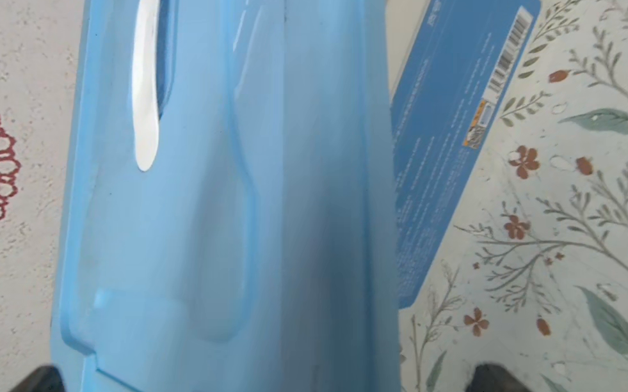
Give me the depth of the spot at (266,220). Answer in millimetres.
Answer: Around 129 mm
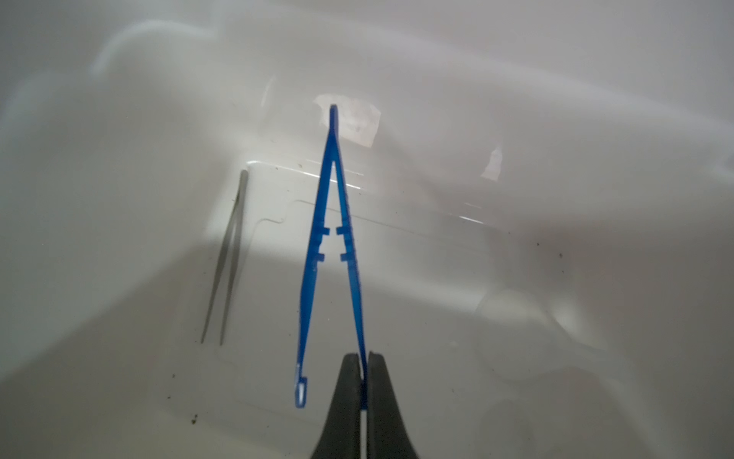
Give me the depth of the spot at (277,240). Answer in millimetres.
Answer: Around 197 mm
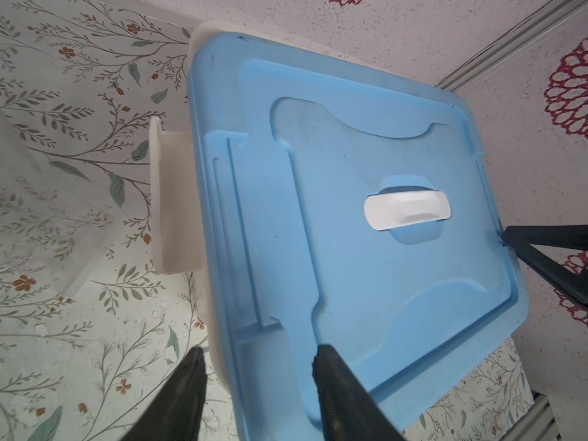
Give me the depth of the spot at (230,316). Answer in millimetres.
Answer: Around 108 mm
